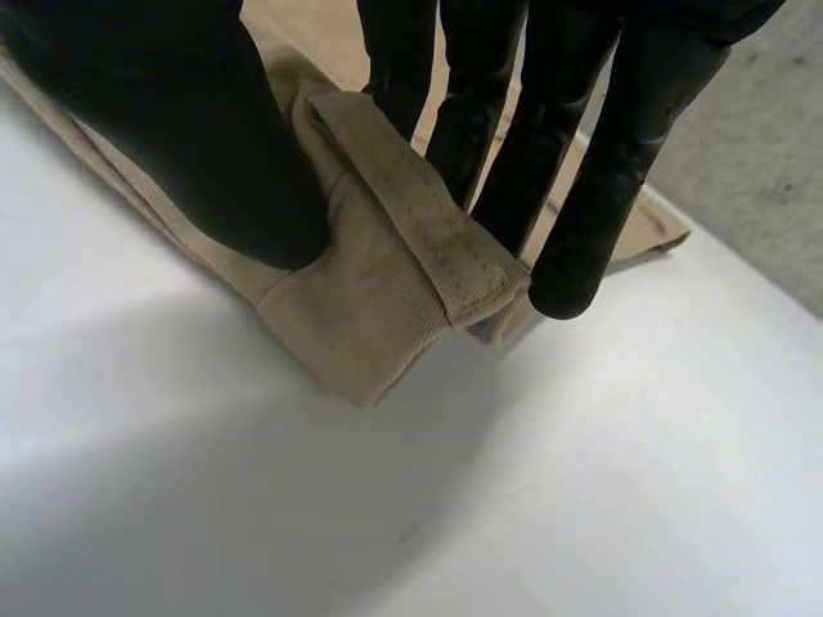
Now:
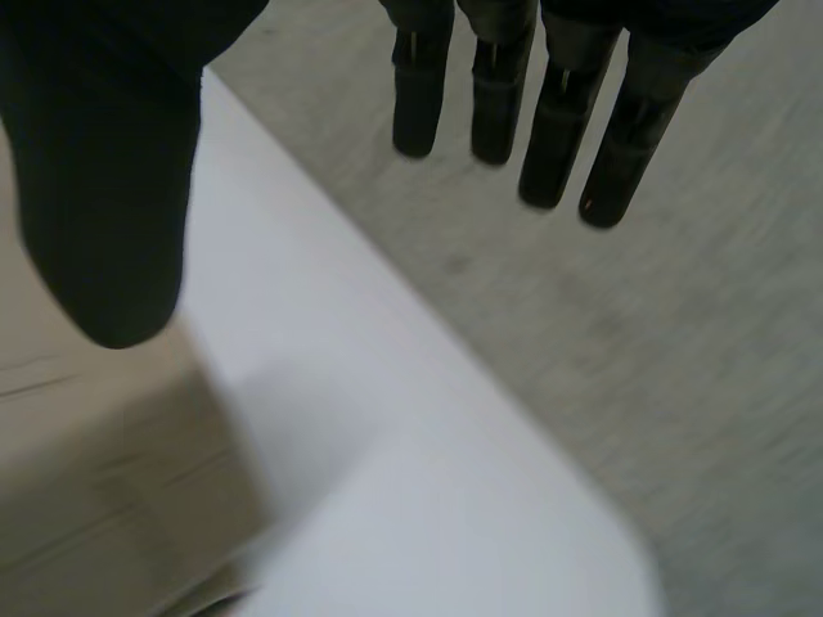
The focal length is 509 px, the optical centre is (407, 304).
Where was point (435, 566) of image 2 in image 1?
out of view
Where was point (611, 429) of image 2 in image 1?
out of view
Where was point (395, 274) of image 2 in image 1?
[688, 217]
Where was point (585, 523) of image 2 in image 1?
out of view
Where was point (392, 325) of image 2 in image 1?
[709, 264]
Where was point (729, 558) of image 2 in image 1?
out of view
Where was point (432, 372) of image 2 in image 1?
[776, 320]
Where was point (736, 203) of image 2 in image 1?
out of view
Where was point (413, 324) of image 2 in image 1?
[729, 268]
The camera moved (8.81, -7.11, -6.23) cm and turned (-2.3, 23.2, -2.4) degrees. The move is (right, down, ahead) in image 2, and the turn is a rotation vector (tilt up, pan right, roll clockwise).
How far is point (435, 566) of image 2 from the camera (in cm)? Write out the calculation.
In image 1: out of view, so can't triangulate
Depth by eye ≈ 34.0 cm
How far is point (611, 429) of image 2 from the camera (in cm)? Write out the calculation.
In image 1: out of view, so can't triangulate
Depth by eye ≈ 64.3 cm
